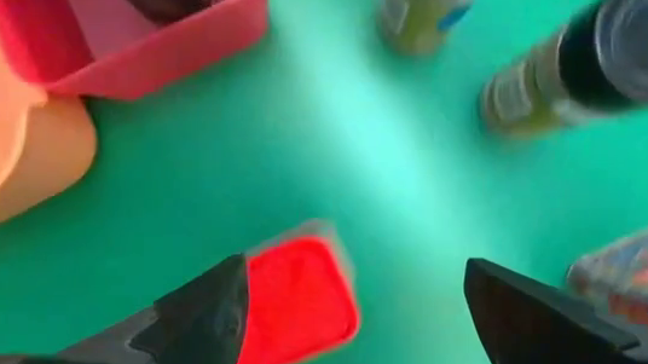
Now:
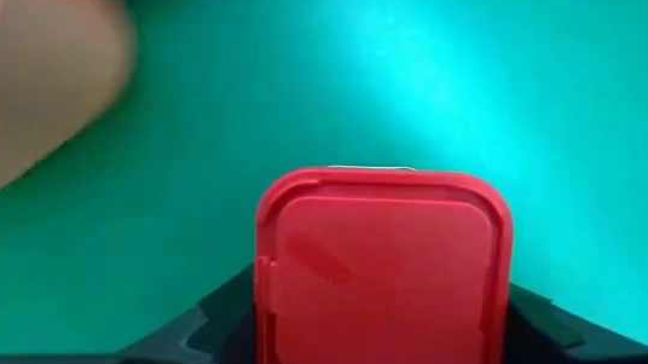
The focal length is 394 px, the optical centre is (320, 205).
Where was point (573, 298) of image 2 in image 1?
[378, 335]
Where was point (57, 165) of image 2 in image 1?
[26, 214]
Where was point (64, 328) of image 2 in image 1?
[14, 339]
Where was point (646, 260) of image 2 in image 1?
[420, 313]
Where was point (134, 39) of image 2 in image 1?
[99, 132]
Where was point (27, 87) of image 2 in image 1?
[27, 181]
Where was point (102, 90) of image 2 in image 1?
[72, 173]
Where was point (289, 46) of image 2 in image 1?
[209, 153]
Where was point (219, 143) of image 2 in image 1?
[153, 212]
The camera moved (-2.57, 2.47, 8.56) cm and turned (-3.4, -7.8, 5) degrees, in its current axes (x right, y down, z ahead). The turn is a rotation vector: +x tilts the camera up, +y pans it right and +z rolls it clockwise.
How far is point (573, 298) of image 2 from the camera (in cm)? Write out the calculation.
Match in image 1: (378, 335)
Lens distortion: small
Corrected for the turn = (378, 335) rotated by (3.4, 7.8, -5) degrees = (443, 305)
Disparity in x = 443 - 573 = -130 px
Pixels from centre = 443 - 320 = 123 px
Depth = (focal length × move right - pixels from centre × move ahead) / disparity = (394 × (-2.57) - 123 × 8.56) / (-130) = (-1012.58 - 1052.88) / (-130) = -2065.46 / (-130) = 15.9 cm
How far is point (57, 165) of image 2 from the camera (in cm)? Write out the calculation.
Match in image 1: (26, 214)
Lens distortion: small
Corrected for the turn = (26, 214) rotated by (3.4, 7.8, -5) degrees = (103, 212)
Disparity in y = 212 - 165 = 47 px
Pixels from centre = 212 - 205 = 7 px
Depth = (focal length × move down - pixels from centre × move ahead) / disparity = (394 × 2.47 - 7 × 8.56) / 47 = (973.18 - 59.92) / 47 = 913.26 / 47 = 19.4 cm
